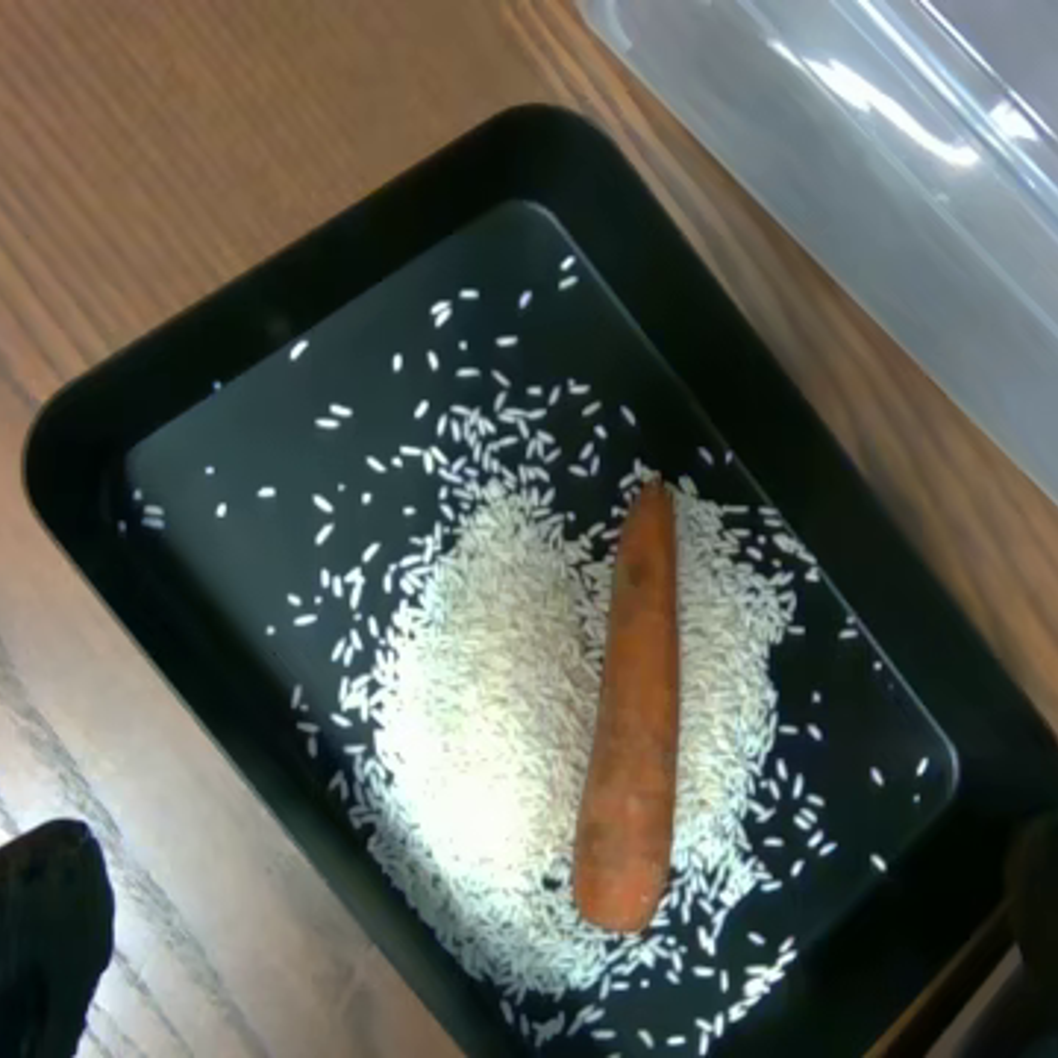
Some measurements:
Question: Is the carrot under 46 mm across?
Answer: Yes.

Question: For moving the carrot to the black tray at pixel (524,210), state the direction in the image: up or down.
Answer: up

